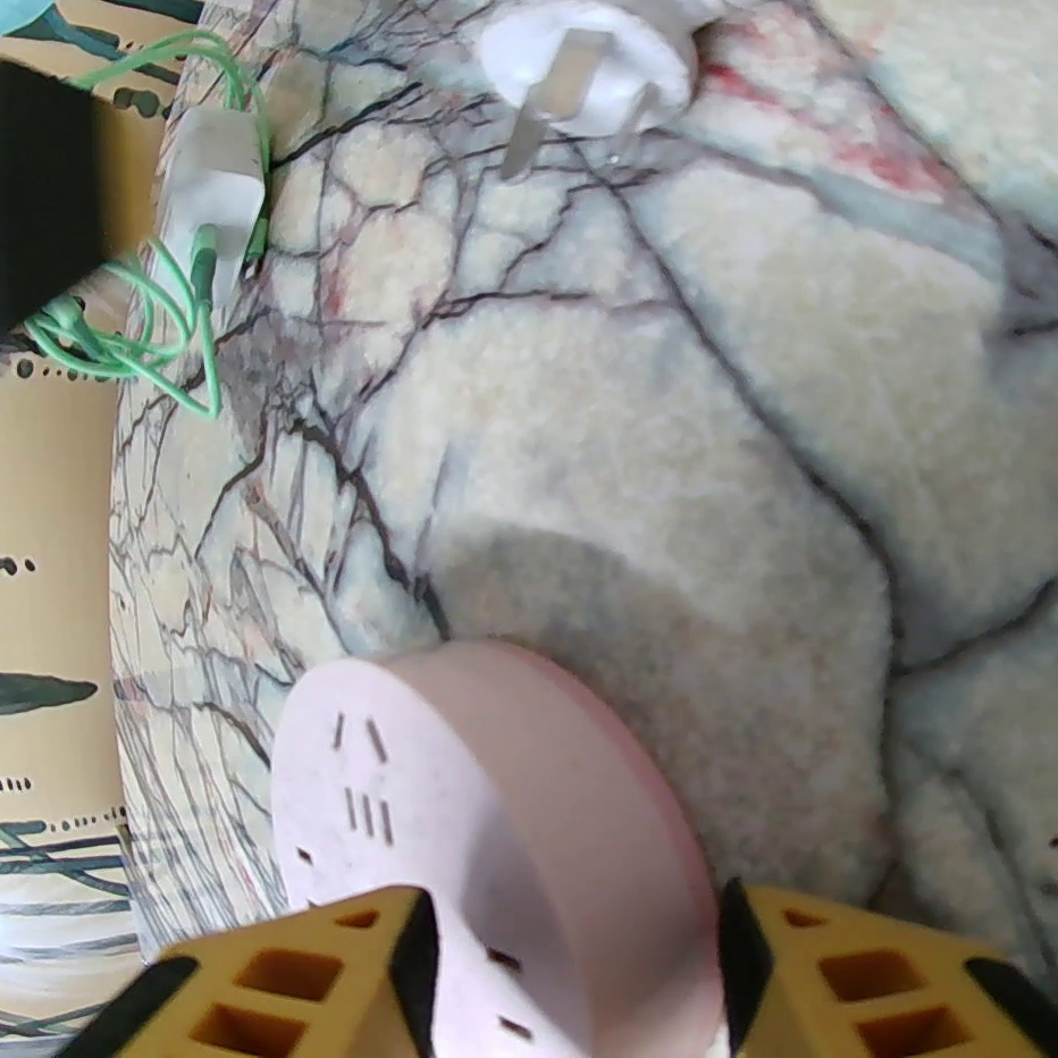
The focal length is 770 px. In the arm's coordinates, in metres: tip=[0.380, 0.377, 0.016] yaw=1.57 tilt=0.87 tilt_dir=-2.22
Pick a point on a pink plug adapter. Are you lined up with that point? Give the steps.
Pink plug adapter: at (469, 773)
Where the gripper would land if lowered straight down: (606, 863)
Error right in the image ~ -0.016 m
Error up in the image ~ 0.011 m
Image right, in the arm's axes = (cos(yaw), sin(yaw)) = (cos(1.57), sin(1.57)) = (0.001, 1.000)
Image up, in the arm's axes = (-sin(yaw), cos(yaw)) = (-1.000, 0.001)
Move = error right * image right + error up * image up = -0.016 * (0.001, 1.000) + 0.011 * (-1.000, 0.001) = (-0.011, -0.016) m
Goal = tip + move = (0.380, 0.377) + (-0.011, -0.016) = (0.369, 0.361) m
Distance to move = sqrt((-0.011)**2 + (-0.016)**2) = 0.019 m
Lined up (within 0.02 m)? 0.019 < 0.02, so yes
